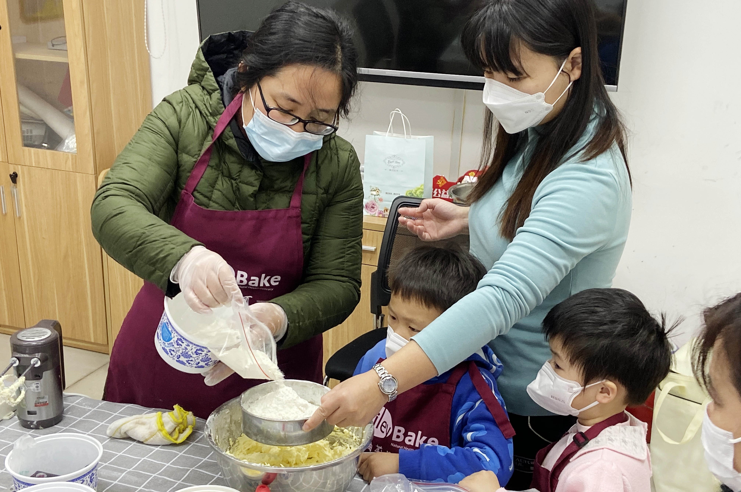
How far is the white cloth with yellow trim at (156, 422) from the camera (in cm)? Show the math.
Edges: (107, 435), (192, 414)
Actual span ~ 16.0 cm
Apparent span = sqrt((192 - 107)**2 + (435 - 414)**2) = 88 px
Focal length ~ 640 px
Distance = focal length * actual span / apparent span = 640 * 16.0 / 88 = 116.4 cm
